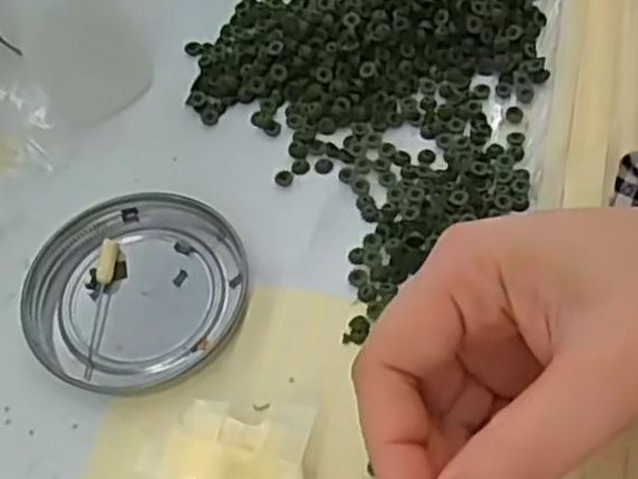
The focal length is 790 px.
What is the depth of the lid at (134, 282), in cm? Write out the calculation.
Edge pixels: (20, 293), (248, 293)
Actual size ≈ 8.3 cm
Apparent size = 248 - 20 = 228 px
Depth = focal length · actual size / apparent size = 790 · 8.3 / 228 = 28.8 cm
